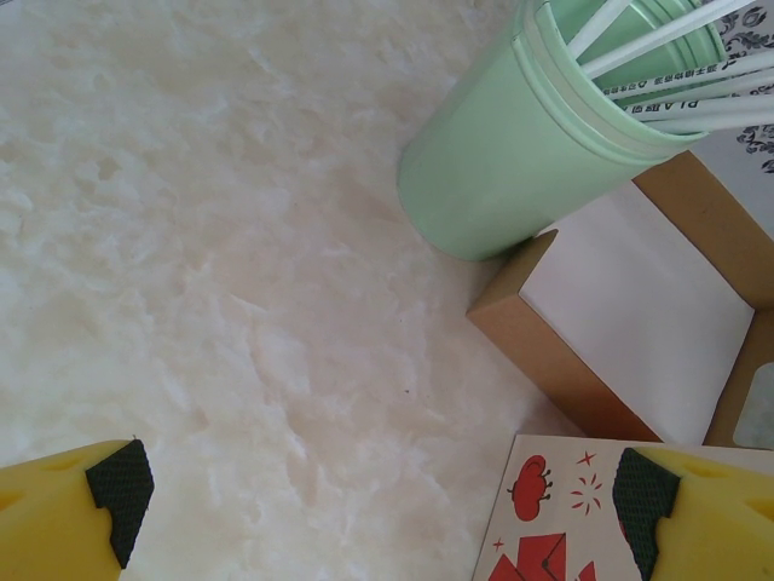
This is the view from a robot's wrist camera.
Operator: How far away along the pointing direction is the box at (683, 190) from the gripper fingertips? Tell me briefly.
Robot: 308 mm from the fingertips.
Operator: left shift needed to align gripper with the box at (683, 190)? Return a boolean.
Robot: False
